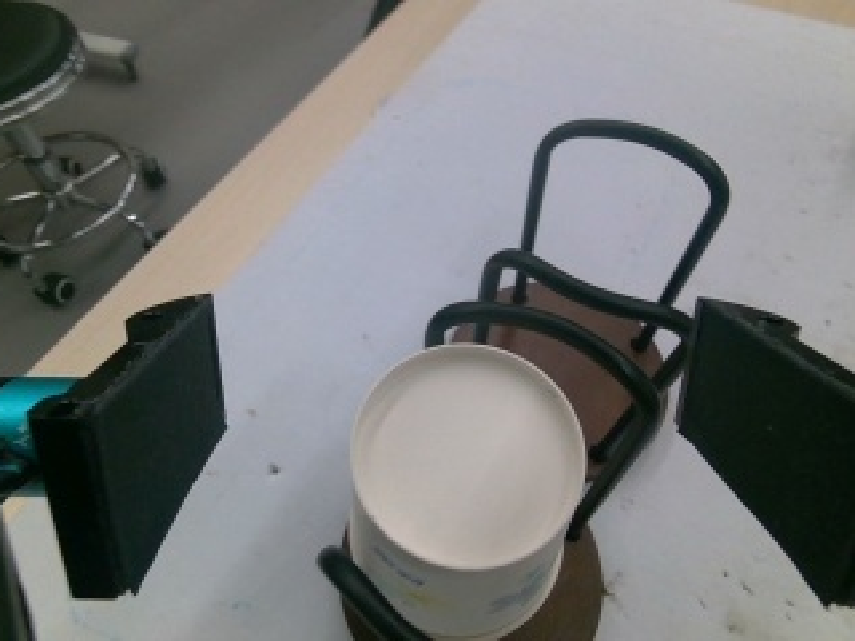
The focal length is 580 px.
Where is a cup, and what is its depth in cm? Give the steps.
Position in the image: (460, 482)
Endpoints: (355, 489), (582, 496)
Size in the image = sqrt((582 - 355)^2 + (496 - 489)^2) = 227 px
Physical size ≈ 4.9 cm
Depth = focal length * physical size / size in the image = 580 * 4.9 / 227 = 12.5 cm
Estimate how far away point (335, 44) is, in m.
1.527
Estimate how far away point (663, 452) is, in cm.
27.2
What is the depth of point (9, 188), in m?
1.264
